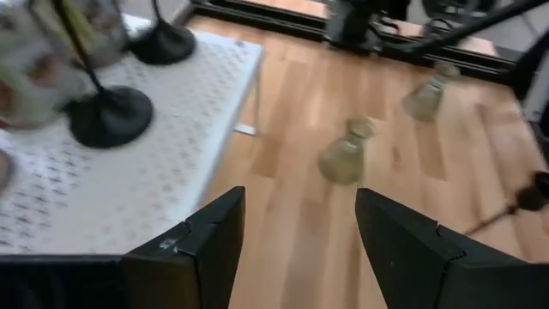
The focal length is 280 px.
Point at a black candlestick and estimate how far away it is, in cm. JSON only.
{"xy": [165, 46], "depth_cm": 28.9}
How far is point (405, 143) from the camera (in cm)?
48.0
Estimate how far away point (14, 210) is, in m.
0.19
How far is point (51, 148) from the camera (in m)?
0.22
